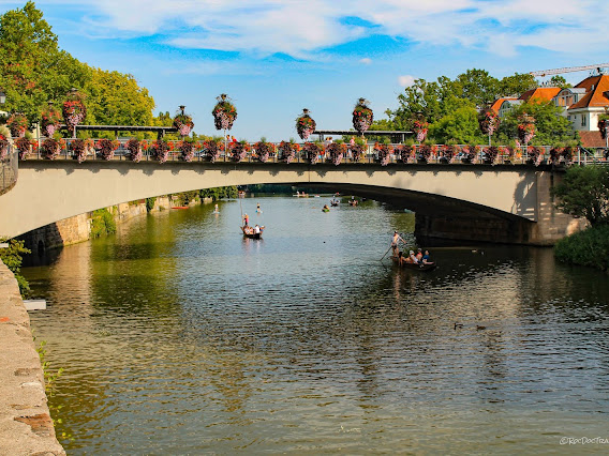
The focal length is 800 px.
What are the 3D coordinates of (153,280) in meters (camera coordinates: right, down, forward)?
(-9.04, 3.18, 48.27)

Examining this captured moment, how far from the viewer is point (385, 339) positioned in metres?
31.7

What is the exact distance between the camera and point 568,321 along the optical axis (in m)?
34.9

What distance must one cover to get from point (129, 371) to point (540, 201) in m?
45.1

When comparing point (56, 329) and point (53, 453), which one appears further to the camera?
point (56, 329)

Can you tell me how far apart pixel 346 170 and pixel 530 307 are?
72.3 ft

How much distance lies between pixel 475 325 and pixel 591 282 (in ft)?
49.9

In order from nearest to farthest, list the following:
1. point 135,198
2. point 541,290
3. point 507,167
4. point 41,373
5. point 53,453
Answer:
point 53,453 < point 41,373 < point 541,290 < point 135,198 < point 507,167

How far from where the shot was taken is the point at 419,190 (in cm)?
6048

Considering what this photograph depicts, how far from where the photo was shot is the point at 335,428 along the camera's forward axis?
21201 millimetres

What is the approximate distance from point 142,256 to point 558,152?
33.5 m

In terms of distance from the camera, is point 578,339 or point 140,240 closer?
point 578,339

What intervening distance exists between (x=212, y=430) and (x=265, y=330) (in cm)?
1254

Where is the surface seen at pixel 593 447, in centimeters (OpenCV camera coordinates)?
(712, 543, 1979)

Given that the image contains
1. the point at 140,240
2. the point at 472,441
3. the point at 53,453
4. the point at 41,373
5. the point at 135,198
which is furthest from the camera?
the point at 140,240

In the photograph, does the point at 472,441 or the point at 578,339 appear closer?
the point at 472,441

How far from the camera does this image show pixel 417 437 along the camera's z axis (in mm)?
20586

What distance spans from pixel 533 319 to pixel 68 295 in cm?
2360

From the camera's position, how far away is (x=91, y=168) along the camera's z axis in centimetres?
4966

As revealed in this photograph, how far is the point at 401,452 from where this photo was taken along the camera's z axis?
19.6m

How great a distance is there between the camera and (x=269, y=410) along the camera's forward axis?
22.8 m

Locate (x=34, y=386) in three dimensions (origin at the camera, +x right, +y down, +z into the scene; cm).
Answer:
(-375, 221, 1119)

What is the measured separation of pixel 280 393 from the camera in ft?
80.0
